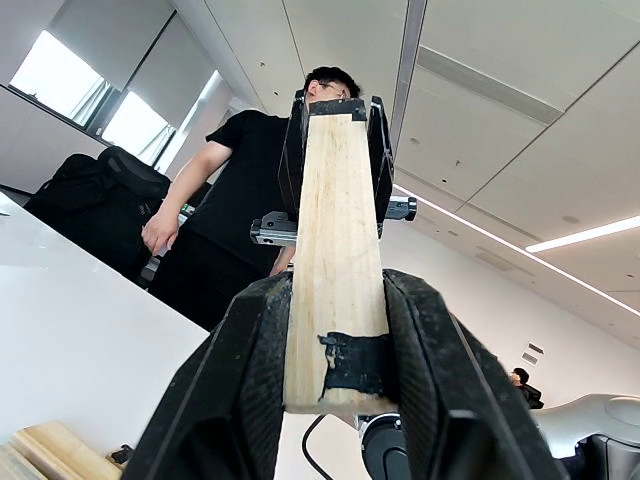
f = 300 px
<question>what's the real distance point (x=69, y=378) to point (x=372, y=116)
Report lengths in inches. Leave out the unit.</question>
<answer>18.5</answer>
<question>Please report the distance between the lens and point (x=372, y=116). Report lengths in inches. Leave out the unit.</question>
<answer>6.4</answer>
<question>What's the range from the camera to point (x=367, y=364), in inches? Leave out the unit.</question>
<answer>3.1</answer>
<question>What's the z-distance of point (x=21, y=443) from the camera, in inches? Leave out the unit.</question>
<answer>10.8</answer>
